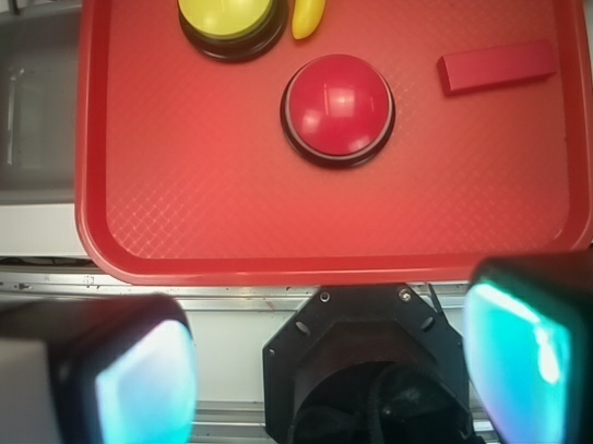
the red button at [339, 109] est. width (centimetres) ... 8.5
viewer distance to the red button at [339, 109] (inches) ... 10.5
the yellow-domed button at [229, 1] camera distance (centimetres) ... 26.7
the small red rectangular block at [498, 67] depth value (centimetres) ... 29.1
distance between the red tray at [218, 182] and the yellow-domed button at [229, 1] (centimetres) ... 14.1
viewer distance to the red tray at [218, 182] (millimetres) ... 296
